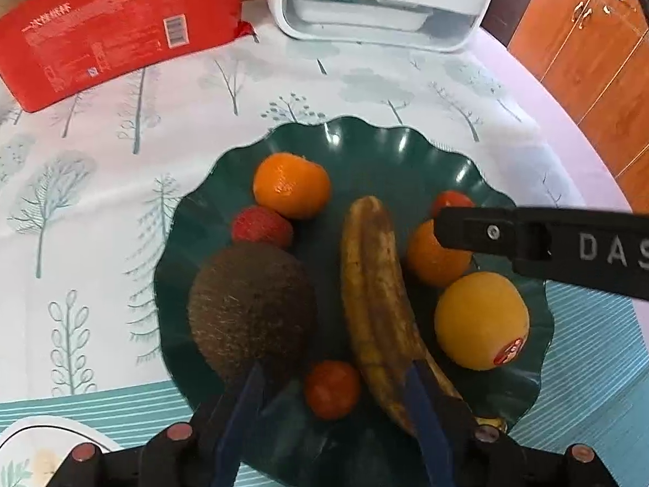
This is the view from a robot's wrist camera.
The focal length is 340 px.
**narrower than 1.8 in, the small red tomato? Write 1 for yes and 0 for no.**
1

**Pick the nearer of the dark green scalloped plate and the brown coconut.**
the brown coconut

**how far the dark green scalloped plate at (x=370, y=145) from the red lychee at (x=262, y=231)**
around 4.3 in

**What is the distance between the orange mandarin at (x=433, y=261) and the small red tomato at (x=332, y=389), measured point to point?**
around 3.4 in

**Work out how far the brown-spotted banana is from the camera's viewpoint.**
around 6.4 in

